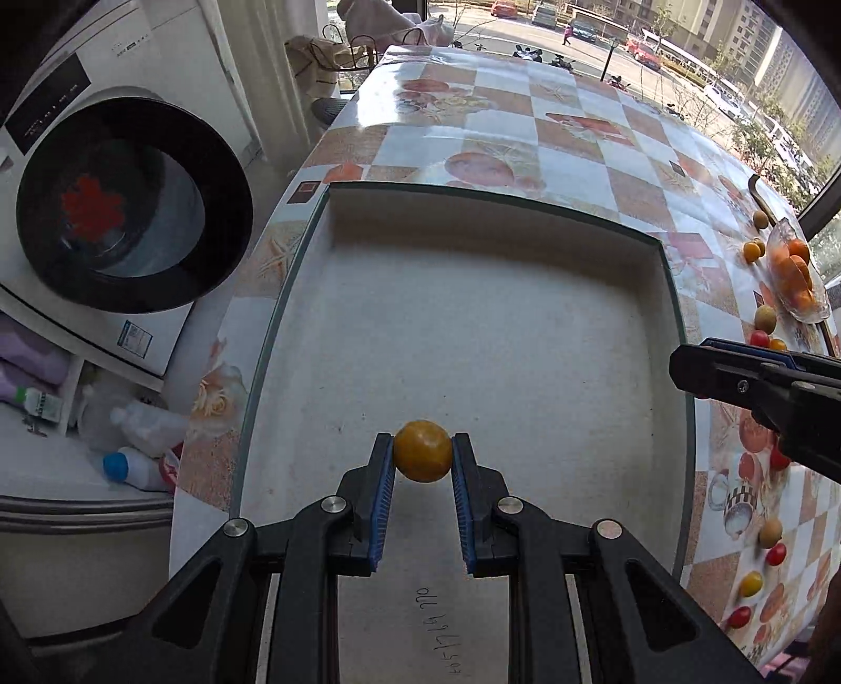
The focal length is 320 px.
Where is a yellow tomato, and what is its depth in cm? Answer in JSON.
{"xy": [423, 456], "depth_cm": 11.1}
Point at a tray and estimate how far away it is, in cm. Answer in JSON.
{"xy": [668, 327], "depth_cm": 15.1}
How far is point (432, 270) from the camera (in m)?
0.18
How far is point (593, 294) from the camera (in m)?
0.18
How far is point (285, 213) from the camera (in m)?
0.20
